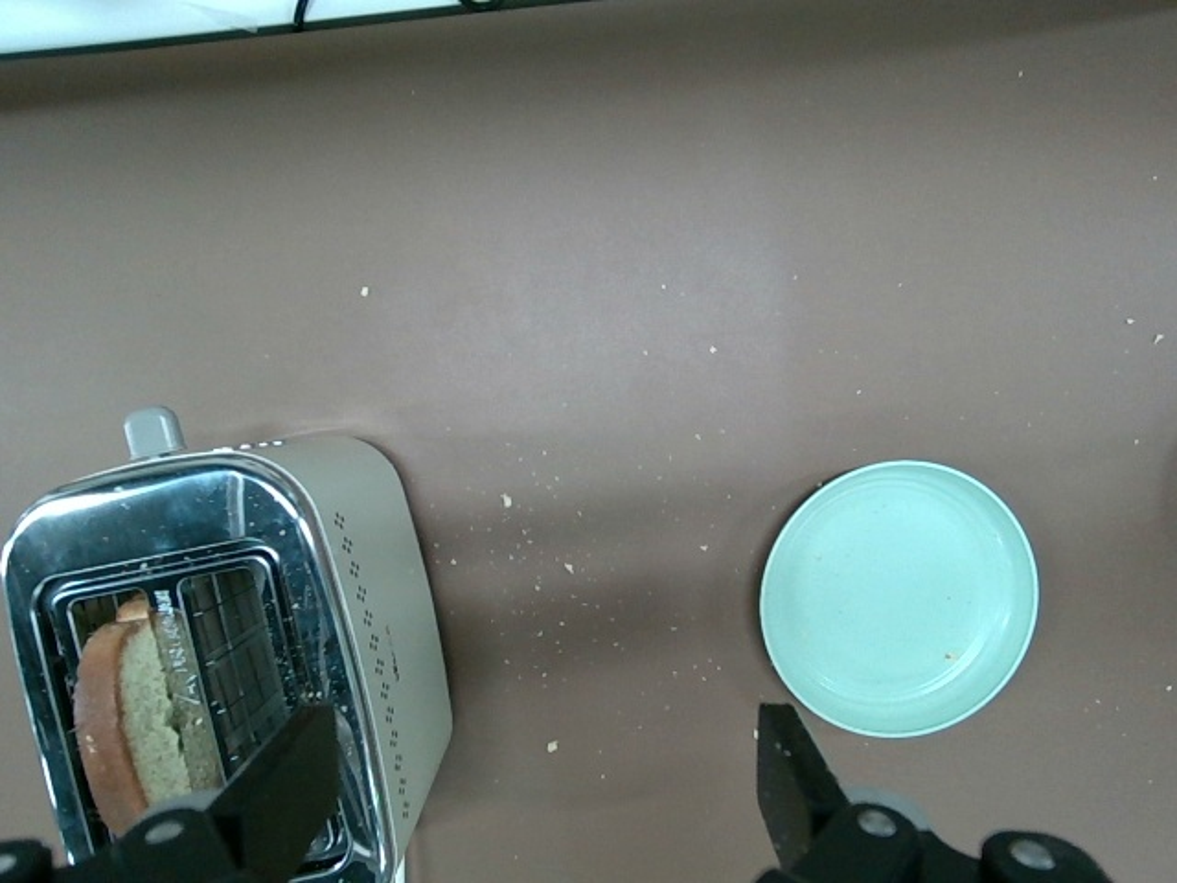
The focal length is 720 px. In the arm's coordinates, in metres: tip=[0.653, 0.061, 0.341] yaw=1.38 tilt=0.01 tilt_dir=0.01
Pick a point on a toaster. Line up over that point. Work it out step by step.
Toaster: pixel (271, 552)
Going straight down, the gripper lands at: (580, 491)
Error right in the image ≈ -0.140 m
Error up in the image ≈ 0.002 m
Image right, in the arm's axes = (cos(yaw), sin(yaw)) = (cos(1.38), sin(1.38)) = (0.190, 0.982)
Image up, in the arm's axes = (-sin(yaw), cos(yaw)) = (-0.982, 0.190)
Move = error right × image right + error up × image up = -0.140 × (0.190, 0.982) + 0.002 × (-0.982, 0.190) = (-0.029, -0.137) m
Target = tip + move = (0.653, 0.061) + (-0.029, -0.137) = (0.624, -0.076) m
Distance to move = √((-0.029)² + (-0.137)²) = 0.140 m
Already lined up (within 0.02 m)? 0.140 ≥ 0.02, so no
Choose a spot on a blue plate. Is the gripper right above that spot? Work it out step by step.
Blue plate: pixel (902, 578)
Going straight down, the gripper lands at: (580, 491)
Error right in the image ≈ 0.232 m
Error up in the image ≈ -0.068 m
Image right, in the arm's axes = (cos(yaw), sin(yaw)) = (cos(1.38), sin(1.38)) = (0.190, 0.982)
Image up, in the arm's axes = (-sin(yaw), cos(yaw)) = (-0.982, 0.190)
Move = error right × image right + error up × image up = 0.232 × (0.190, 0.982) + (-0.068) × (-0.982, 0.190) = (0.111, 0.215) m
Target = tip + move = (0.653, 0.061) + (0.111, 0.215) = (0.764, 0.276) m
Distance to move = √(0.111² + 0.215²) = 0.242 m
Lined up (within 0.02 m)? 0.242 ≥ 0.02, so no
